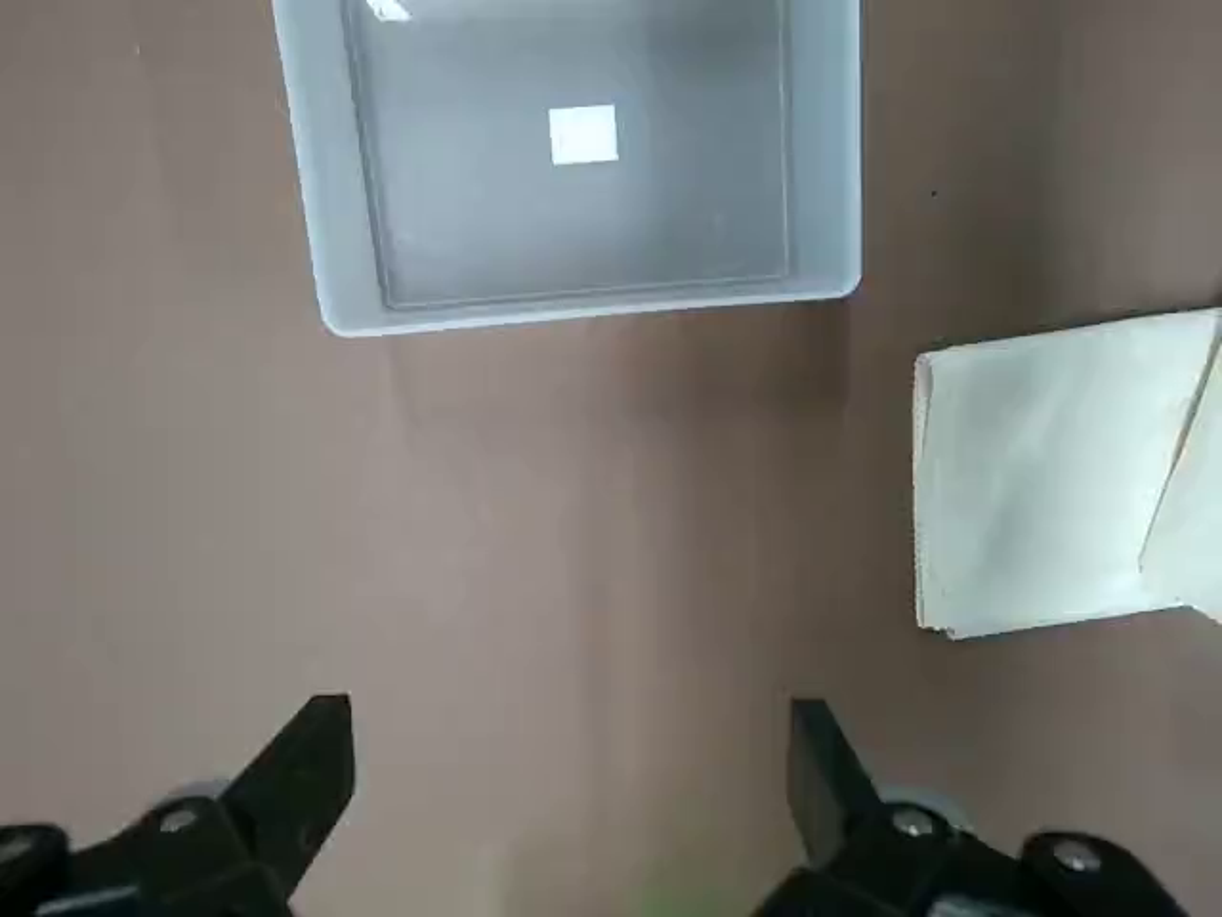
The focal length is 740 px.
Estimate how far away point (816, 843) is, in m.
0.119
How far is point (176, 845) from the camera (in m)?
0.092
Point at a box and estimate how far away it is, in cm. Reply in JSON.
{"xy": [573, 304], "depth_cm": 48.7}
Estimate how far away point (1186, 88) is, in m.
0.527
